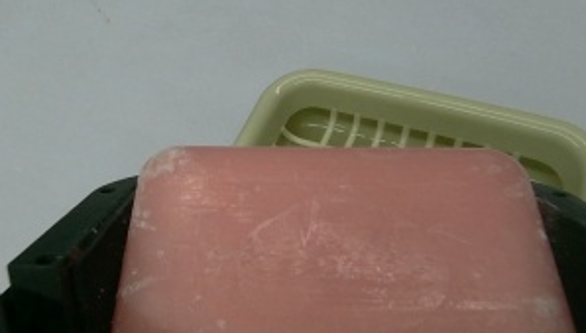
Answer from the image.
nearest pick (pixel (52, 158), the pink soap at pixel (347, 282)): the pink soap at pixel (347, 282)
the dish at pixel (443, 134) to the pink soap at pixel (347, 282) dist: 0.113 m
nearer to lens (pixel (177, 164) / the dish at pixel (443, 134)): pixel (177, 164)
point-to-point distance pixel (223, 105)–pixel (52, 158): 0.091 m
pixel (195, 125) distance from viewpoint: 0.212 m
